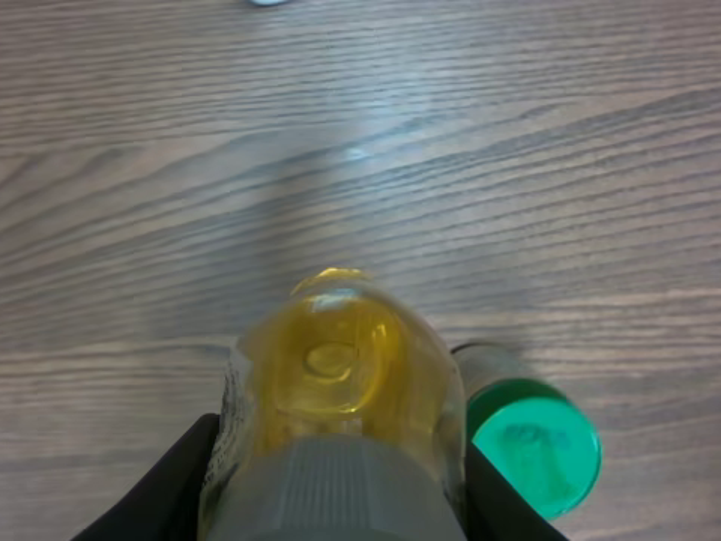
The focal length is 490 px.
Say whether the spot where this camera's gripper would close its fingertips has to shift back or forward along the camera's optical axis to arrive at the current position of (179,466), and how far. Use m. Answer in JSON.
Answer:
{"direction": "back", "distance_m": 0.024}

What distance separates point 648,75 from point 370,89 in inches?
6.39

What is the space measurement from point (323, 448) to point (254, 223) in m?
0.232

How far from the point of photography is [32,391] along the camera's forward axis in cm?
29.8

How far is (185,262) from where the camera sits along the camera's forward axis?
29.2 cm

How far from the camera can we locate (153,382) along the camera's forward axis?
303mm

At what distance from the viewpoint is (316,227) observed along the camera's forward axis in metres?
0.294

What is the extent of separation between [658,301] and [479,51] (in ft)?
0.624

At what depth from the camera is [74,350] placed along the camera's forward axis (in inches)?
11.65

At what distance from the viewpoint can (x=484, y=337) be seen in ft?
1.028

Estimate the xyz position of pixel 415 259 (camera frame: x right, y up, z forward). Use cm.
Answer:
(3.3, 0.7, 30.2)

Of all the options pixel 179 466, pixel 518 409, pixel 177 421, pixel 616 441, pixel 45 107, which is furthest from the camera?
pixel 616 441

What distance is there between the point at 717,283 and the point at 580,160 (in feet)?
0.392

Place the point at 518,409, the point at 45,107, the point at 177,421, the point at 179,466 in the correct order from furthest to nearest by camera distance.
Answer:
the point at 177,421 > the point at 45,107 > the point at 518,409 > the point at 179,466

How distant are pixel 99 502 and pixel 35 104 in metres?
0.257

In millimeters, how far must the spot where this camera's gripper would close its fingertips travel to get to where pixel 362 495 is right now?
32

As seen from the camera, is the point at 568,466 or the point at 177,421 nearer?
the point at 568,466

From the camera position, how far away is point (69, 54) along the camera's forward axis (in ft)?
0.878

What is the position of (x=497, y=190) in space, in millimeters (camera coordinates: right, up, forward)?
(82, 48, 298)

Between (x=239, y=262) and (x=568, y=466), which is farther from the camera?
(x=239, y=262)

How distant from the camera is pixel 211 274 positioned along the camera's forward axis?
29.4 cm

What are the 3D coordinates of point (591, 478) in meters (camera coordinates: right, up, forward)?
(0.109, -0.099, 0.238)

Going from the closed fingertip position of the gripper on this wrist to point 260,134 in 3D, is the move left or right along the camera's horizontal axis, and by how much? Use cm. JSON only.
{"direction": "left", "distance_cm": 5.1}

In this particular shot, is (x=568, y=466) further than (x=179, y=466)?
Yes

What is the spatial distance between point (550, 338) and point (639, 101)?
0.493 ft

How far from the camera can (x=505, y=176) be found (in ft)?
0.976

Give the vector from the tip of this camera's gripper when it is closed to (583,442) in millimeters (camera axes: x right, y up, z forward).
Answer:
(112, -47, 140)
